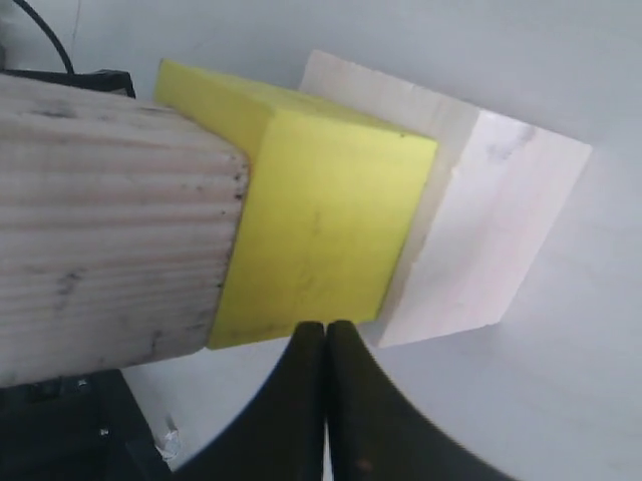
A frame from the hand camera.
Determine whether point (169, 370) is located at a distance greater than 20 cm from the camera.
yes
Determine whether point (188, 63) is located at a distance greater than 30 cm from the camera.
yes
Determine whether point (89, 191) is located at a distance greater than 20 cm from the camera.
no
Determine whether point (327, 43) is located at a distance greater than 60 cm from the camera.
no
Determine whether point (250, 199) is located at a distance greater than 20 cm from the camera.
no
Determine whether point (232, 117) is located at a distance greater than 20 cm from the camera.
no
